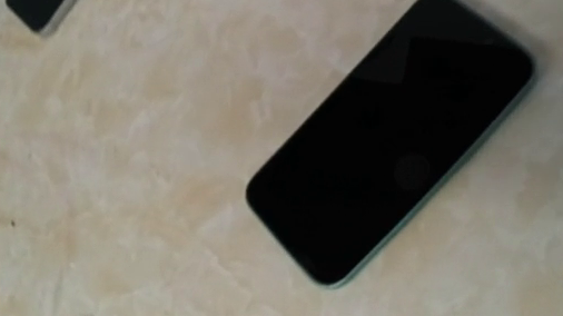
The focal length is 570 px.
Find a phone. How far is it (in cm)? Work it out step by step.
Pixel: (371, 156)
Edges: (284, 247), (491, 26)
Span in pixels = √((491 - 284)² + (247 - 26)²) = 303 px
Physical span ≈ 14.5 cm
Depth = focal length × physical span / span in pixels = 570 × 14.5 / 303 = 27.3 cm
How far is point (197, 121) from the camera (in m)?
0.32
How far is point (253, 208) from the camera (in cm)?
28.0
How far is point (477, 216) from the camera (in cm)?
24.4
